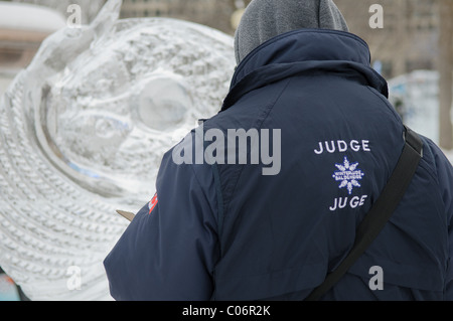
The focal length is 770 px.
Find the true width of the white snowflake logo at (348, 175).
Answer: About 0.06 metres.
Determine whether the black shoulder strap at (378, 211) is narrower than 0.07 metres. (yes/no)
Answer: Yes
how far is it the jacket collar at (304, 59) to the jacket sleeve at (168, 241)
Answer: The distance is about 0.39 metres.
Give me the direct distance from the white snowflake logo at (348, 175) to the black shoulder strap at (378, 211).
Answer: 0.09 metres or so.
